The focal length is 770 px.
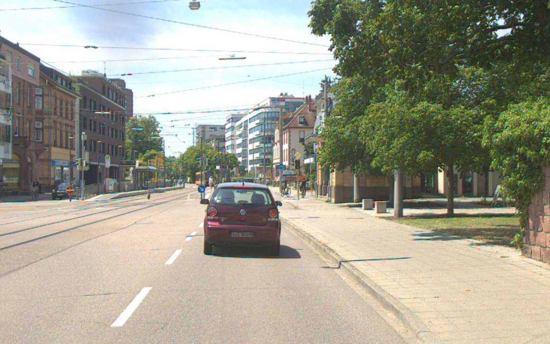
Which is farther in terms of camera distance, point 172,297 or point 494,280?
point 494,280

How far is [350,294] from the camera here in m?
10.7

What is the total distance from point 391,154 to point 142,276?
19892mm

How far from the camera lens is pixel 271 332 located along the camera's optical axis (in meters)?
7.90

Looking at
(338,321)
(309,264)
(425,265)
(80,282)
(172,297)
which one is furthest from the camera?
(309,264)

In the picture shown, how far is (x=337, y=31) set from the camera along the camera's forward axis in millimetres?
18050

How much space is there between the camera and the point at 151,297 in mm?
10021

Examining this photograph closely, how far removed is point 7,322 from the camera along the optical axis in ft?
27.6

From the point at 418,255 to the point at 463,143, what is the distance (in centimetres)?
1582

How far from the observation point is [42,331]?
782 centimetres

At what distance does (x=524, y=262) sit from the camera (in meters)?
12.4

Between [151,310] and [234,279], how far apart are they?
10.5 ft

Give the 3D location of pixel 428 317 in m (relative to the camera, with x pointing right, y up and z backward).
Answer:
(1.67, -1.50, -8.37)

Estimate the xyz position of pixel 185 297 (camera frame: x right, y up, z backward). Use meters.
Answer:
(-1.19, -1.59, -10.15)

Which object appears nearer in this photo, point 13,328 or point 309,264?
point 13,328

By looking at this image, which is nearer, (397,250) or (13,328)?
(13,328)

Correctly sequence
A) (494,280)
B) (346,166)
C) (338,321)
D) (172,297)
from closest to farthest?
1. (338,321)
2. (172,297)
3. (494,280)
4. (346,166)

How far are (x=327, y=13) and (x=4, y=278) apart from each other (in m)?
9.66

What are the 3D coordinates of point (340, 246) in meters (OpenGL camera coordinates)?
(1.45, -1.59, -17.00)

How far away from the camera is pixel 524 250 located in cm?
1336

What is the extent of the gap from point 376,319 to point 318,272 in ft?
14.6

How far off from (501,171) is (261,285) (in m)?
4.70

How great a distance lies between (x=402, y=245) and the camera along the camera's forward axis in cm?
1676
